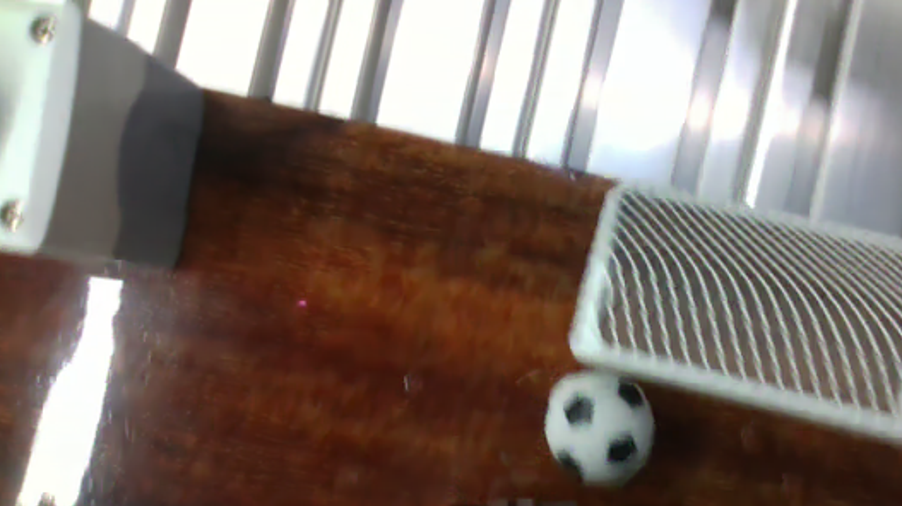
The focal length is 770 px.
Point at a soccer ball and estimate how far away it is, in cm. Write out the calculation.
Position in the image: (599, 426)
Edge pixels: (545, 429), (654, 429)
Apparent size = 654 − 545 = 109 px
Real size ≈ 3.5 cm
Depth = focal length × real size / apparent size = 770 × 3.5 / 109 = 24.7 cm
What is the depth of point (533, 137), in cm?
28.3
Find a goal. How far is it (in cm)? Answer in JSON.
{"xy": [796, 325], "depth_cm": 26.4}
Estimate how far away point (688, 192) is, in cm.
27.7
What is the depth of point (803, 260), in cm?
26.3
